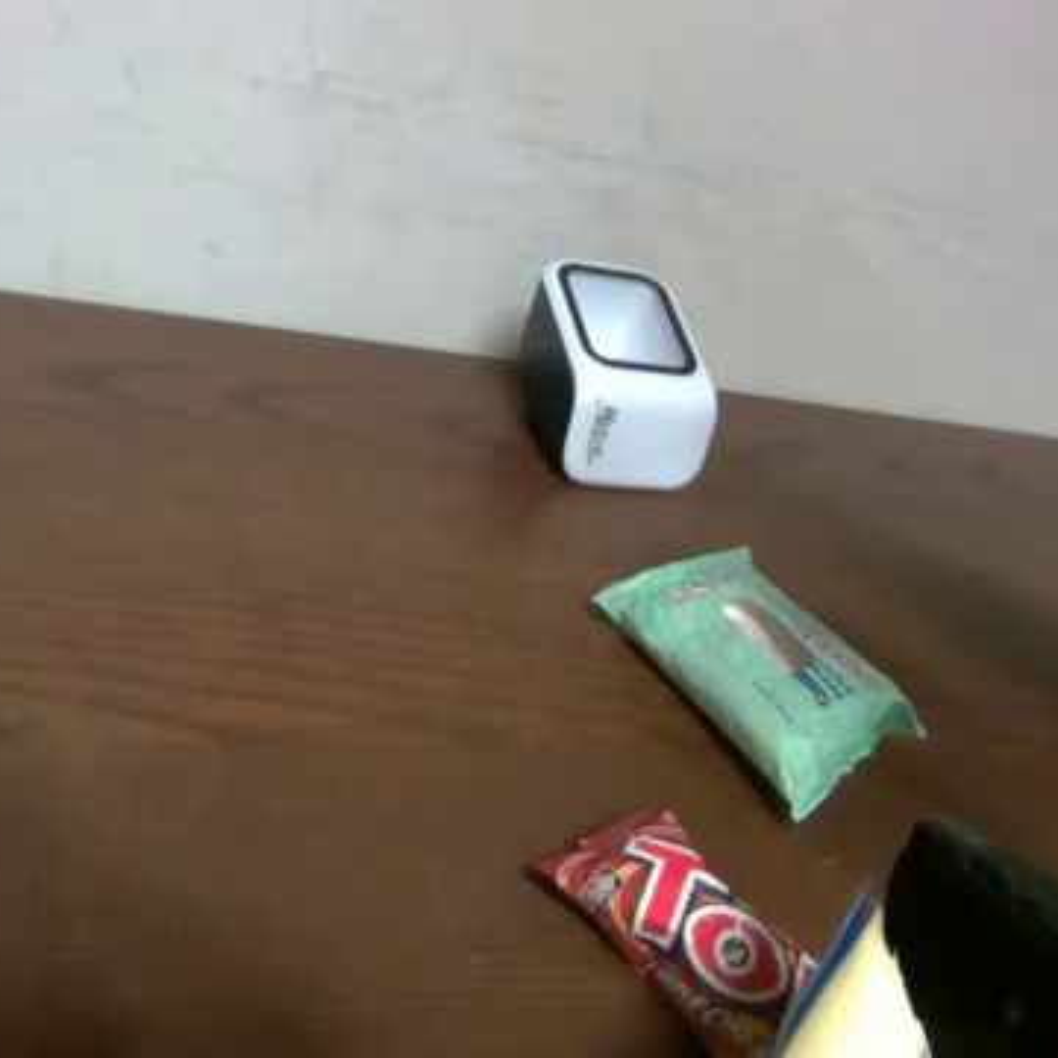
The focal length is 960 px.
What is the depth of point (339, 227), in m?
0.574
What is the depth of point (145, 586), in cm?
36.9
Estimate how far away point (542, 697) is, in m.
0.371
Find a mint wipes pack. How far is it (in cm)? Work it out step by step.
Position in the image: (780, 680)
Edges: (674, 565), (854, 763)
Apparent span = sqrt((854 - 674)^2 + (763 - 565)^2) = 268 px
Physical span ≈ 11.1 cm
Distance = focal length * physical span / apparent span = 960 * 11.1 / 268 = 39.8 cm
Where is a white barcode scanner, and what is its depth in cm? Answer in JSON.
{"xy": [615, 380], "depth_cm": 49.7}
